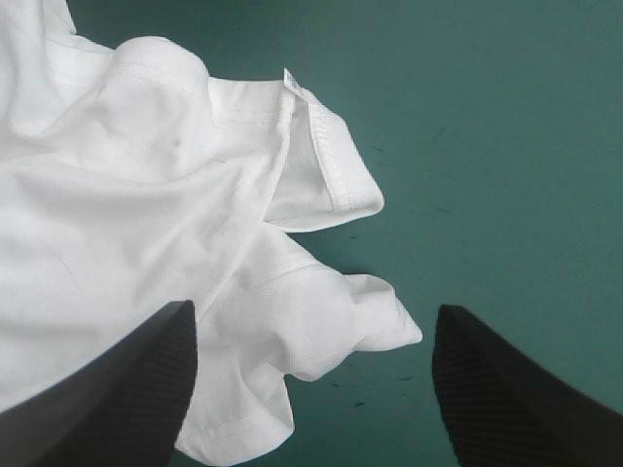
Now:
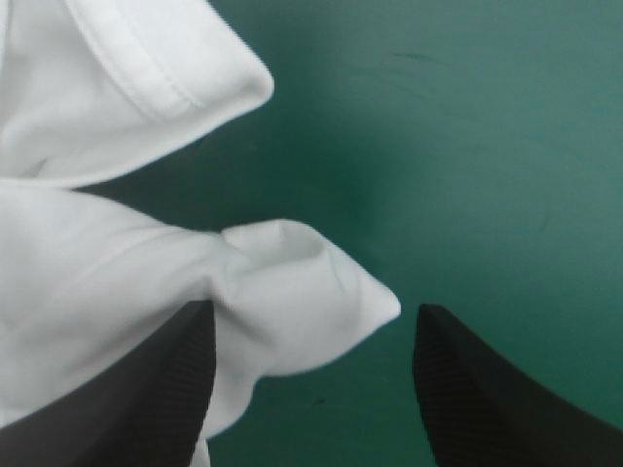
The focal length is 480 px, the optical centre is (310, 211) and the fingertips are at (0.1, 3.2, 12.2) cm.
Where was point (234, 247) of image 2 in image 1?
[348, 281]
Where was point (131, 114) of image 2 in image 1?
[328, 205]
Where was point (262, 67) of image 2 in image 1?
[381, 198]
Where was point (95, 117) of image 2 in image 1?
[314, 203]
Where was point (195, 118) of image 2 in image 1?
[347, 213]
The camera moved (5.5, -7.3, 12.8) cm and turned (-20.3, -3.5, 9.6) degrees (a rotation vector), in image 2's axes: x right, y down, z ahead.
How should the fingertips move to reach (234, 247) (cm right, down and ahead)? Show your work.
In image 1: (348, 281)
Lens distortion: small
Corrected for the turn = (348, 281) rotated by (20.3, 3.5, -9.6) degrees = (375, 99)
Parallax in y = 99 - 247 = -148 px
Pixels from centre = 99 - 211 = -112 px
Depth = (focal length * move down - pixels from centre * move ahead) / parallax = (480 * (-7.3) - (-112) * 12.8) / (-148) = (-3504 - (-1433.6)) / (-148) = -2070.4 / (-148) = 14.0 cm
Right of the camera = (x - centre x) * depth / focal length = (234 - 310) * 14.0 / 480 = -2.2 cm
Down from the camera = (y - centre y) * depth / focal length = (247 - 211) * 14.0 / 480 = 1.1 cm
From the fingertips = (right, down, depth) - fingertips = (-2.2, 1.1, 14.0) - (0.1, 3.2, 12.2) = (-2.3, -2.1, 1.8) cm
Between the fingers? no
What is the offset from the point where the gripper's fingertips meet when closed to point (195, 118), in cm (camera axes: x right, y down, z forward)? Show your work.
In image 1: (347, 213)
Lens distortion: small
Corrected for the turn = (347, 213) rotated by (20.3, 3.5, -9.6) degrees = (365, 26)
Parallax in x = 365 - 195 = 170 px
Pixels from centre = 365 - 310 = 55 px
Depth = (focal length * move right - pixels from centre * move ahead) / parallax = (480 * 5.5 - 55 * 12.8) / 170 = (2640 - 704) / 170 = 1936 / 170 = 11.4 cm
Right of the camera = (x - centre x) * depth / focal length = (195 - 310) * 11.4 / 480 = -2.7 cm
Down from the camera = (y - centre y) * depth / focal length = (118 - 211) * 11.4 / 480 = -2.2 cm
From the fingertips = (right, down, depth) - fingertips = (-2.7, -2.2, 11.4) - (0.1, 3.2, 12.2) = (-2.8, -5.4, -0.8) cm
Between the fingers? no
